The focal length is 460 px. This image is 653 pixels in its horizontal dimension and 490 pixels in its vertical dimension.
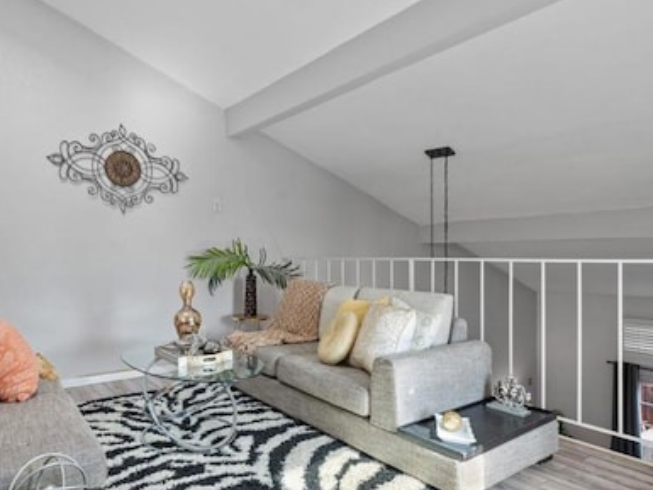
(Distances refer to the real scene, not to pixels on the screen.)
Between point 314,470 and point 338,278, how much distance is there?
3.38m

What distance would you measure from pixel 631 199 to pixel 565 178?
0.54 metres

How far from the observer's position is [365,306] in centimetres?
283

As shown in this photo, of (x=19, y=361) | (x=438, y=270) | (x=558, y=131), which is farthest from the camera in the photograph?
(x=438, y=270)

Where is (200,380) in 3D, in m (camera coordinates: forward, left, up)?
(2.17, 0.63, -0.67)

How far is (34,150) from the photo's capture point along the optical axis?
127 inches

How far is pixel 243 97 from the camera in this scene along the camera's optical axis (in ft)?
13.6

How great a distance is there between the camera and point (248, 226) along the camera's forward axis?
180 inches

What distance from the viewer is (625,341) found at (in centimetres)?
616

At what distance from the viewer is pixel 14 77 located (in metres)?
3.14

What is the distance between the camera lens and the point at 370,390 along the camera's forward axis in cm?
236

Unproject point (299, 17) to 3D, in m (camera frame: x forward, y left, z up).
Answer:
(3.03, 0.20, 1.46)

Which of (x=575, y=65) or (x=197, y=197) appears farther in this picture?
(x=197, y=197)

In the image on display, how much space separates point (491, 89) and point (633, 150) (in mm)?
1119

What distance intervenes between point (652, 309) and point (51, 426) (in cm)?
632

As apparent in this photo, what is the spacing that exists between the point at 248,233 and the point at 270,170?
0.72m

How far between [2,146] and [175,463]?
104 inches

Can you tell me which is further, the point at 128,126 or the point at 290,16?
the point at 128,126

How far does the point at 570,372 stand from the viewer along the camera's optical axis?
6451 mm

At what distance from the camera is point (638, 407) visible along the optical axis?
6130 millimetres

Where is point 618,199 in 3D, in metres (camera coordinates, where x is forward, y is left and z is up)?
(4.32, -2.34, 0.37)

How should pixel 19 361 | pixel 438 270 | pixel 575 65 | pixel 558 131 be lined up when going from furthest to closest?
pixel 438 270 → pixel 558 131 → pixel 575 65 → pixel 19 361

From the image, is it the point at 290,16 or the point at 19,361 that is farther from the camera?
the point at 290,16
